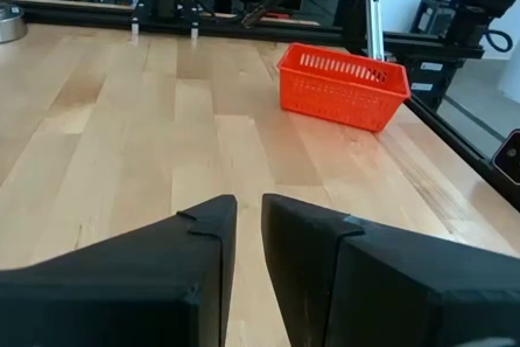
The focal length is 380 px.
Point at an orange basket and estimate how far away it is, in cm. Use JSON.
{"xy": [344, 88], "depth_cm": 44.2}
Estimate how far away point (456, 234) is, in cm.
32.6
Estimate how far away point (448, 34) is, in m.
0.814
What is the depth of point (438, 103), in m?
0.848
